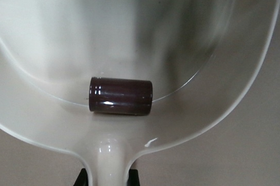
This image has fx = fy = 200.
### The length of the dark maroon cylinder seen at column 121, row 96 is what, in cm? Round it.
5

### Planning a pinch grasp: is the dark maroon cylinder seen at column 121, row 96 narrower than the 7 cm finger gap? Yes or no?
Yes.

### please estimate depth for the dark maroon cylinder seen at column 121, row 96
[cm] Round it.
16

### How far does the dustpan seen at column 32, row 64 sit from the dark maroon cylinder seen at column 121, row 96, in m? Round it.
0.08

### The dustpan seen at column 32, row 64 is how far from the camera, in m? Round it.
0.17

